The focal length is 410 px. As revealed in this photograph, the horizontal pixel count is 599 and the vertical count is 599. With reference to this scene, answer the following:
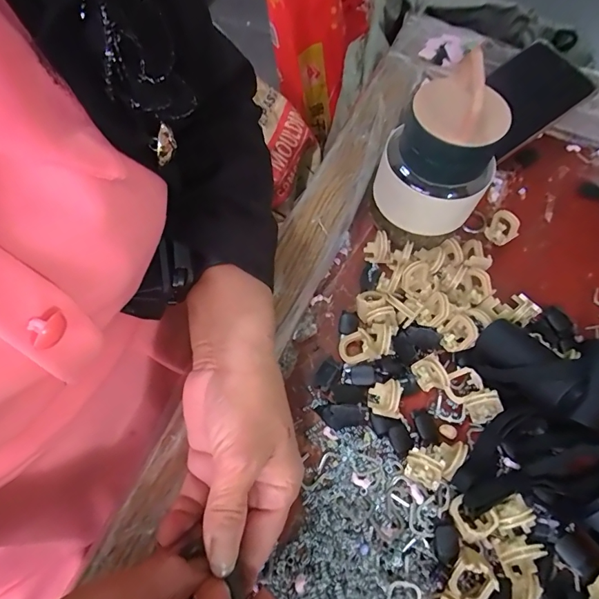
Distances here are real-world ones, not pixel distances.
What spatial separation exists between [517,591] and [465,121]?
26.7cm

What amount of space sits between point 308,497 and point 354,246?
0.189 meters

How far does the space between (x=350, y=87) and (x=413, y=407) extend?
620 millimetres

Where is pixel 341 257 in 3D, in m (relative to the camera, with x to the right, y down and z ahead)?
(0.035, -0.035, 0.335)

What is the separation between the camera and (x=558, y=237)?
0.338 m

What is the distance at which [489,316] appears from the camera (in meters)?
0.289

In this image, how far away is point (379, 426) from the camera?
271mm

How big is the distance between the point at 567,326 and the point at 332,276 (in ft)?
0.586

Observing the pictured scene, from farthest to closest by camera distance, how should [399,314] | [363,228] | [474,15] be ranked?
[474,15] → [363,228] → [399,314]

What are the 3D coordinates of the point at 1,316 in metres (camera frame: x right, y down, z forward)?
(-0.098, 0.006, 0.135)

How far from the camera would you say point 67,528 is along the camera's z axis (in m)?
0.275

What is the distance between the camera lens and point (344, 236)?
0.329 metres

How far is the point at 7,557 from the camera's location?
26.7 cm

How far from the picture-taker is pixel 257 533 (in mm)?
209

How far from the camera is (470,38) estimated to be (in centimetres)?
42.9

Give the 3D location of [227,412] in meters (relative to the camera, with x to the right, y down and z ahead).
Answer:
(-0.035, 0.055, 0.201)

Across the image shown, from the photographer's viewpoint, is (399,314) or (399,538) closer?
(399,538)

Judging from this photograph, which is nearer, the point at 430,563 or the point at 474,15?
the point at 430,563

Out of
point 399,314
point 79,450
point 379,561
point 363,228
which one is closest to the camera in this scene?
point 379,561

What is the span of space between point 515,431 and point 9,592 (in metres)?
0.370

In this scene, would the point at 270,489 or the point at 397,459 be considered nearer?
the point at 270,489

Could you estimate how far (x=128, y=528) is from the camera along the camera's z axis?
0.751ft

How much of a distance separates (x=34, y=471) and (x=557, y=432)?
31.9 centimetres
